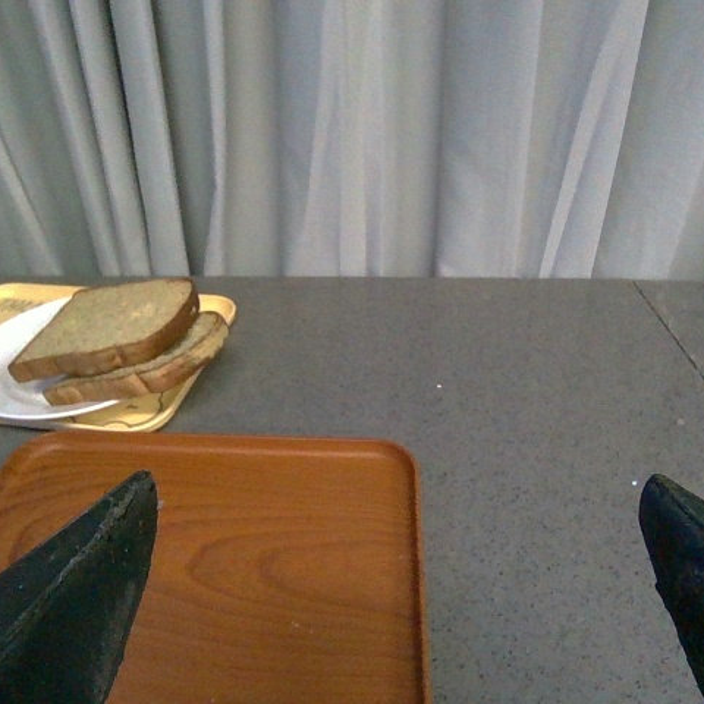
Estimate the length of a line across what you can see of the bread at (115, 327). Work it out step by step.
Physical size ≈ 13.2 cm
Edge pixels: (31, 340), (195, 316)
Size in pixels = √((195 − 31)² + (340 − 316)²) = 166 px
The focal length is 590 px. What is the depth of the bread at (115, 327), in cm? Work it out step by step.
Depth = focal length × physical size ÷ size in pixels = 590 × 13.2 ÷ 166 = 46.9 cm
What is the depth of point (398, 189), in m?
0.655
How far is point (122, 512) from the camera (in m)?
0.085
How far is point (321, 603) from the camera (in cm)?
34.0
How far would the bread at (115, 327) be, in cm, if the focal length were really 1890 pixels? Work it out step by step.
Depth = focal length × physical size ÷ size in pixels = 1890 × 13.2 ÷ 166 = 150.3 cm
